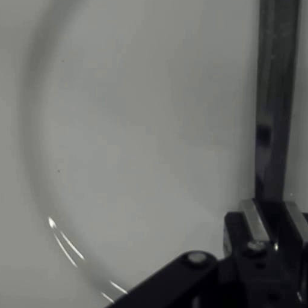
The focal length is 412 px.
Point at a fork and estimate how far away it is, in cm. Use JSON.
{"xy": [274, 82], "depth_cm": 15.8}
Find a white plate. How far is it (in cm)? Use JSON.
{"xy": [170, 112], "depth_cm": 17.5}
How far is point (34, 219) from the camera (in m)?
0.189
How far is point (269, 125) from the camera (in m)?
0.162
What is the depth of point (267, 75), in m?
0.159
